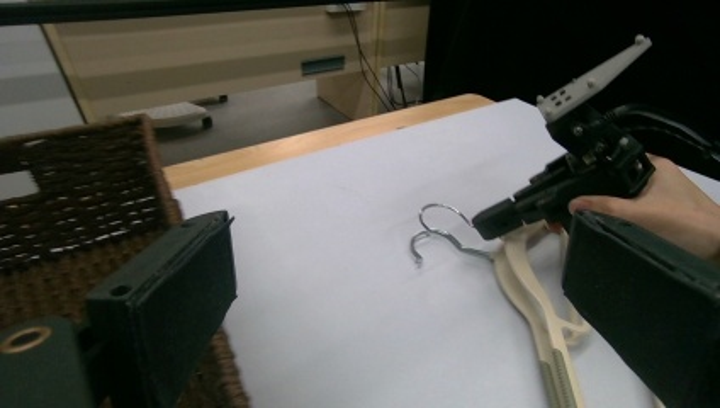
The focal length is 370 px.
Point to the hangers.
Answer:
(535, 296)

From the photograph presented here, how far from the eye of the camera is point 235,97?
2.20m

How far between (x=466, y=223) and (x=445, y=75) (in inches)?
48.82

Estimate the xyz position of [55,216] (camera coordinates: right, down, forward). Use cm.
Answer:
(-26.7, 1.1, 31.9)

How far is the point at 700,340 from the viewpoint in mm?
61

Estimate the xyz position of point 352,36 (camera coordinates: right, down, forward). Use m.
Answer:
(-0.034, -0.720, 1.581)

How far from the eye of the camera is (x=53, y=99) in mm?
1118

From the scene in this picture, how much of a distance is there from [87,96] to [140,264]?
4.852 feet

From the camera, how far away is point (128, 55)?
3.974 ft

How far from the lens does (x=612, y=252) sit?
78 mm

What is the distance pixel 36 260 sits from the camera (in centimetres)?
32.6

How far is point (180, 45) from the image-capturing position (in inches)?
50.39

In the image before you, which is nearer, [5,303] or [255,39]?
[5,303]

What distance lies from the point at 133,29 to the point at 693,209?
145.5 cm

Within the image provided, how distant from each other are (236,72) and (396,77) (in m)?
0.92

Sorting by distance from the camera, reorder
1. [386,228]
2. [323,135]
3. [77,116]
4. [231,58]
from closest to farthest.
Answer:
[386,228], [323,135], [77,116], [231,58]

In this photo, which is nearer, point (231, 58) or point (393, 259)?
point (393, 259)

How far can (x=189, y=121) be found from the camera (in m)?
1.80
